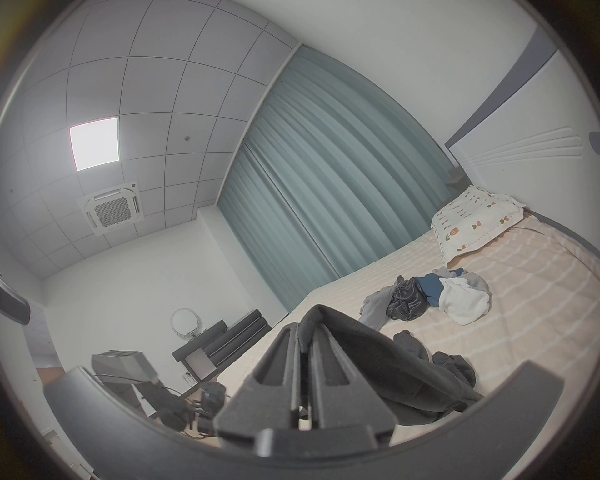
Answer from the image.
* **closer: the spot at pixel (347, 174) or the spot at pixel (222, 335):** spot at pixel (347, 174)
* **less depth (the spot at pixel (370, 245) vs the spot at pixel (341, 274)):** spot at pixel (370, 245)
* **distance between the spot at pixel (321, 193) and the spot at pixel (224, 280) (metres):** 2.6
